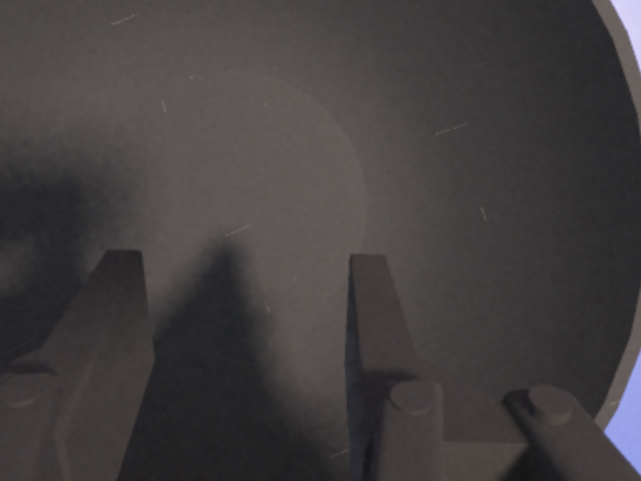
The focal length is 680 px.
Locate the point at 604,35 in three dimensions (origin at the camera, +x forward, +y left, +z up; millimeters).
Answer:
(126, -53, 38)

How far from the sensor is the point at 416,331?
0.17m

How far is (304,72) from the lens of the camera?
17.0 cm

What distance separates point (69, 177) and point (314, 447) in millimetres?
91

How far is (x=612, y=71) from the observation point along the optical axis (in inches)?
5.06

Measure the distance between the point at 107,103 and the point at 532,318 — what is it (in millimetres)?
114

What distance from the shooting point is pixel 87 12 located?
0.15 m

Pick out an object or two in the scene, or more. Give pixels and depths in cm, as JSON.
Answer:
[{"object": "bowl", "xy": [215, 136], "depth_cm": 17.2}]

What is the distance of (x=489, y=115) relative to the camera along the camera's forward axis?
0.16m

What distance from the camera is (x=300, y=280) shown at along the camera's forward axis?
17.9 cm

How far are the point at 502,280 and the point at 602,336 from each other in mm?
28

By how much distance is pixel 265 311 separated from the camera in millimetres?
180

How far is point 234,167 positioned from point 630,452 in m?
0.14

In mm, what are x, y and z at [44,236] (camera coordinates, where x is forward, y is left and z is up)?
(170, 70, 1)

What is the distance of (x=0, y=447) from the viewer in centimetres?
6.8
